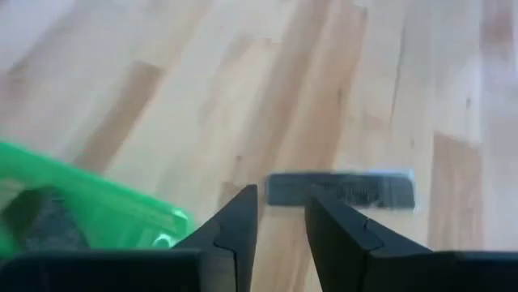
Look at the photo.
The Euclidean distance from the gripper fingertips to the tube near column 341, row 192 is 13 cm.
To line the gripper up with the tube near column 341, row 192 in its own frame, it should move 6 cm to the right and 6 cm down.
